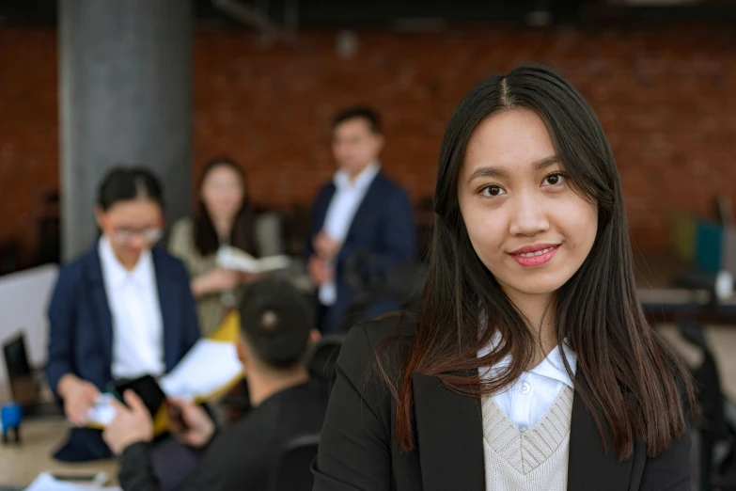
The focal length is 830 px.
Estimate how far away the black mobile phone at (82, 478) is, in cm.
201.2
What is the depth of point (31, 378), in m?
2.471
